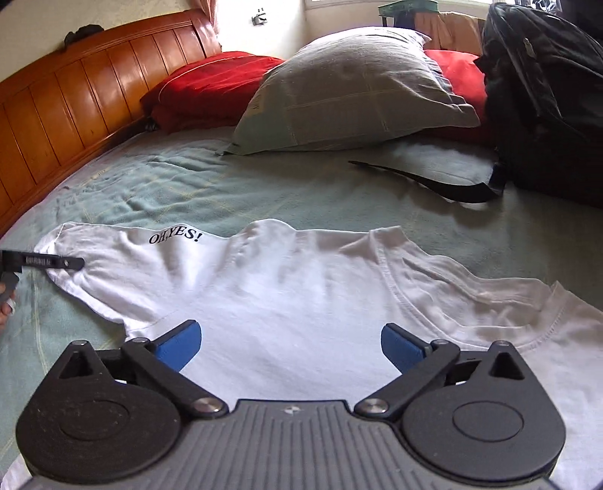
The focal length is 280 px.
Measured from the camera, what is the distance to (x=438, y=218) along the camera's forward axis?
0.869ft

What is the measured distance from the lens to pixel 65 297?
0.273 m

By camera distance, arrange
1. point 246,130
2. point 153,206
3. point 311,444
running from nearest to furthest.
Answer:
point 311,444 → point 153,206 → point 246,130

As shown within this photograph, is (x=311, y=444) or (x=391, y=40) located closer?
(x=311, y=444)

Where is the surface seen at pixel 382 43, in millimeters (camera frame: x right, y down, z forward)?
(179, -427, 412)

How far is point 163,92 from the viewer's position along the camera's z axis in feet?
2.420

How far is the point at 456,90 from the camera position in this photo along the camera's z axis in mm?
415

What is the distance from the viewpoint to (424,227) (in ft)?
0.848

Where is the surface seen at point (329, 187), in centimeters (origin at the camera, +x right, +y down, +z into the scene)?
(4.8, -9.2, 35.1)

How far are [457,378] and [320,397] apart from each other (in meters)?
0.098

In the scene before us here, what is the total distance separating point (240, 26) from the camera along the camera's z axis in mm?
1342

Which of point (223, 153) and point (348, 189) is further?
point (223, 153)

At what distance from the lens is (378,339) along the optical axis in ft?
0.587

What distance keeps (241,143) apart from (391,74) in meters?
0.302

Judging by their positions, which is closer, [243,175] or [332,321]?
[332,321]

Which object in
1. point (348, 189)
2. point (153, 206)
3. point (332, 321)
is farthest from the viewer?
point (153, 206)

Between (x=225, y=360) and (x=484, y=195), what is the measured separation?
1.057 feet

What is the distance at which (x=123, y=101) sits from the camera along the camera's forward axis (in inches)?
35.32

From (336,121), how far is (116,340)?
420 millimetres

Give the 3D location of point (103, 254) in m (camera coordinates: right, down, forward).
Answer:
(-0.259, -0.007, 0.323)

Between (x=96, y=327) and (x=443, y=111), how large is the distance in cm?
50.9

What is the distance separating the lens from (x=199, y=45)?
107.8 cm

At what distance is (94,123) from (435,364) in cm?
126.9
